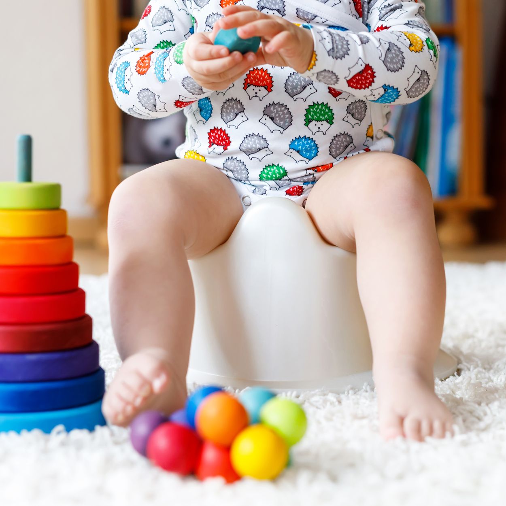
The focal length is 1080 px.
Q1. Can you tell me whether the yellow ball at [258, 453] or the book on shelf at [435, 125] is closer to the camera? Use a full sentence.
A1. Looking at the yellow ball at [258, 453] and the book on shelf at [435, 125], what sits nearer the lens is the yellow ball.

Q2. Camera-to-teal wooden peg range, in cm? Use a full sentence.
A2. The teal wooden peg has a depth from the camera of 80.4 cm.

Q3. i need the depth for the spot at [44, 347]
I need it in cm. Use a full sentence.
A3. The spot at [44, 347] has a depth from the camera of 78.3 cm.

